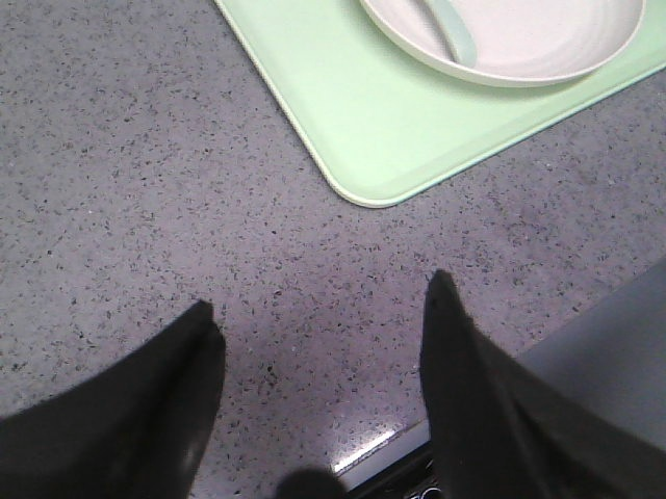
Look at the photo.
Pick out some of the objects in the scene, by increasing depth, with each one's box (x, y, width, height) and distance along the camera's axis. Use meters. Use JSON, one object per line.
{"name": "light green tray", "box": [216, 0, 450, 207], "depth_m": 0.341}
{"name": "pale green utensil handle", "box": [424, 0, 53, 68], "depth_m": 0.356}
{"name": "white plate", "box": [360, 0, 286, 86], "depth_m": 0.383}

